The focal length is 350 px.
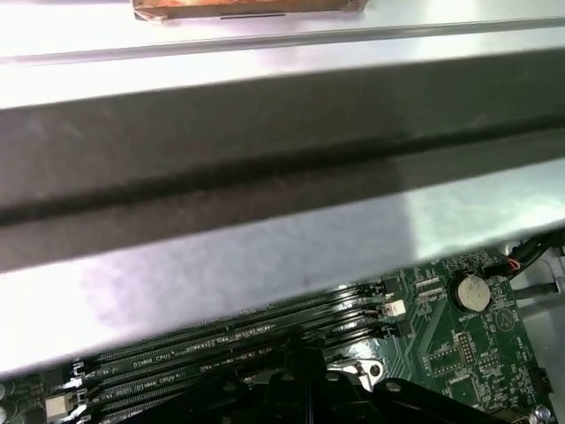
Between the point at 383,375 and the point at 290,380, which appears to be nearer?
the point at 290,380

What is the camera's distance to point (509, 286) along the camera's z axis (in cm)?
20.4

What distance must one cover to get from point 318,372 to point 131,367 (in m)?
0.093

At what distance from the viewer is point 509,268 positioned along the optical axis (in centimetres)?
18.8

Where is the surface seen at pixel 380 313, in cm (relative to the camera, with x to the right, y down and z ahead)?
(4.9, 4.8, 17.2)

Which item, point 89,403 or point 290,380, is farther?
point 89,403

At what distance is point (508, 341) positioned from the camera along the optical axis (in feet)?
0.643

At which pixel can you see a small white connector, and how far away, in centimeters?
(395,307), 16.8 centimeters

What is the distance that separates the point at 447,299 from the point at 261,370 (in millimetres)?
109

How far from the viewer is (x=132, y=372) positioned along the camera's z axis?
0.155m

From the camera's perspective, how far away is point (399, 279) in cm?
18.6

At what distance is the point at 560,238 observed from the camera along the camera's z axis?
8.98 inches

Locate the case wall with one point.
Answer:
[266,169]

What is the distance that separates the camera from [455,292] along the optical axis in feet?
0.628

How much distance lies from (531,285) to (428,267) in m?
0.086

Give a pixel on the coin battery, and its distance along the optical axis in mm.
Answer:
(470,290), 191 mm

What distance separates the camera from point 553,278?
22.9 cm

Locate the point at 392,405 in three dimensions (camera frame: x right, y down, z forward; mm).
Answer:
(30, 50, 93)

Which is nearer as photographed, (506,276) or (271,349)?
(271,349)
